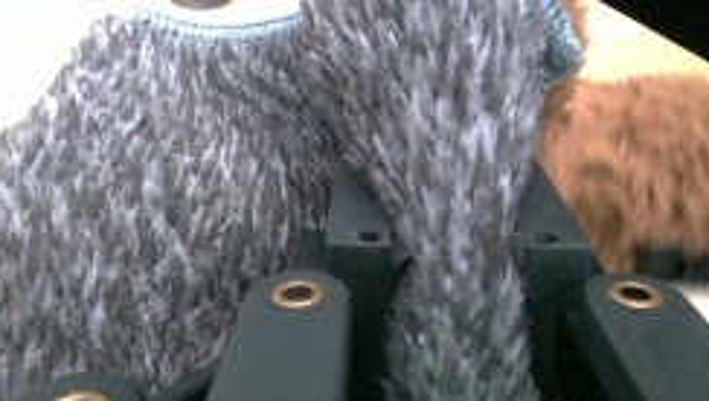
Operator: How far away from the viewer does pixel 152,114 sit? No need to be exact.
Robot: That's 13 centimeters.
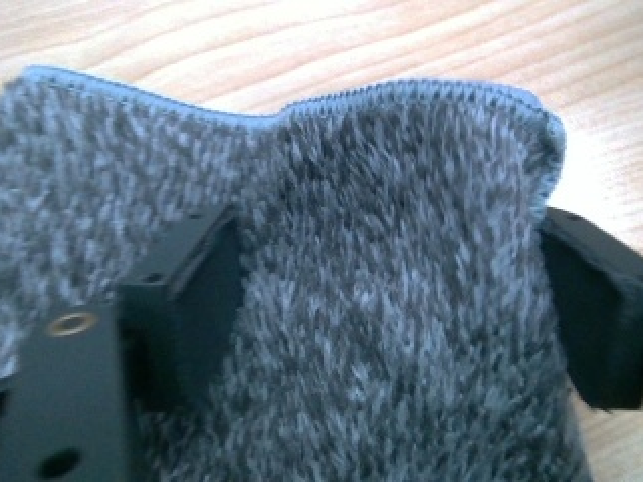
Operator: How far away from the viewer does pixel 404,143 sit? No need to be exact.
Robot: That's 9 centimeters.
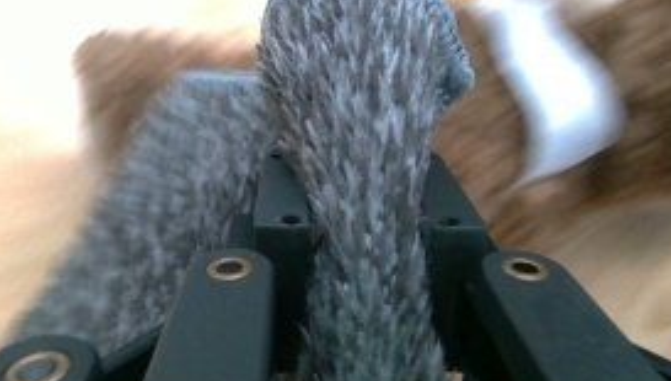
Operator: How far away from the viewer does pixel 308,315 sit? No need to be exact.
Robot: That's 8 centimeters.
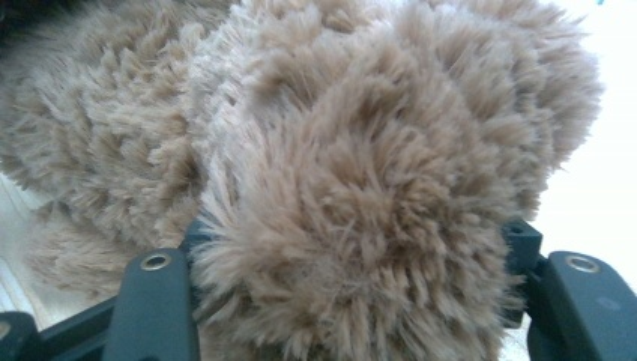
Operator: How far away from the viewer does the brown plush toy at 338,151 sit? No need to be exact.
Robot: That's 7 centimeters.
